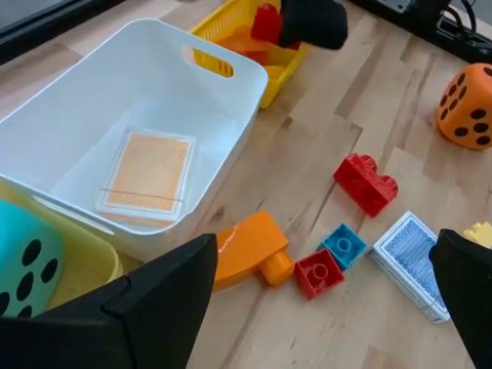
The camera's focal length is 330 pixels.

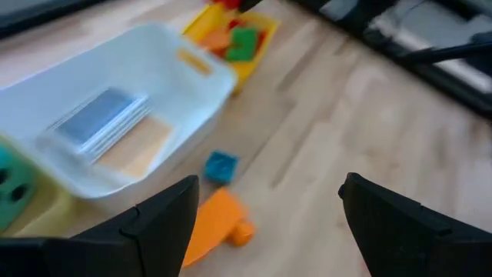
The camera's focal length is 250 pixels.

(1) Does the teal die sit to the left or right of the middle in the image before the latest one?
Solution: left
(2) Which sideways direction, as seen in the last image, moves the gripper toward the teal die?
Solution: left
